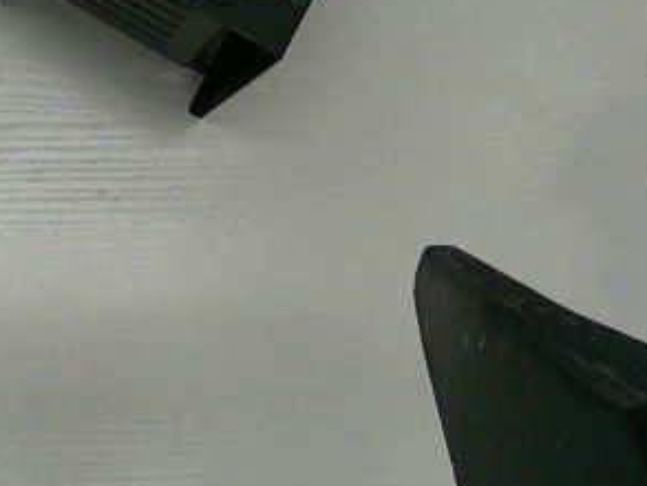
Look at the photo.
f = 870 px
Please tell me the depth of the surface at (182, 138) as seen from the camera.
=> Approx. 363 mm.
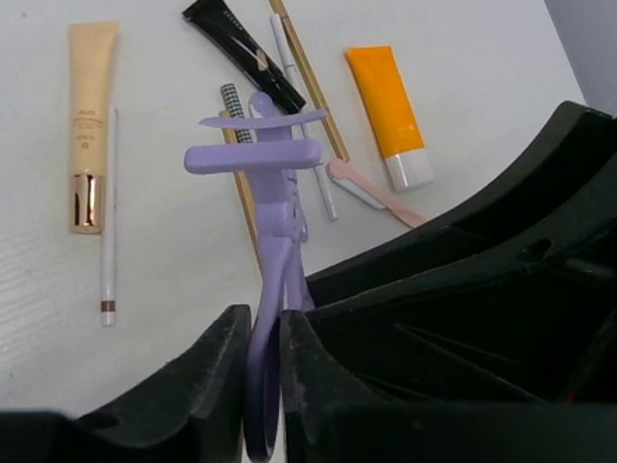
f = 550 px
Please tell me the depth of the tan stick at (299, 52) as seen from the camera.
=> Approx. 398 mm.
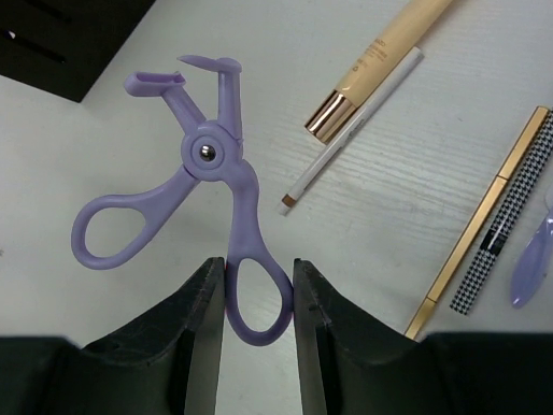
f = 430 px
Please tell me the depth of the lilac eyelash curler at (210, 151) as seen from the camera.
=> Approx. 127 mm.
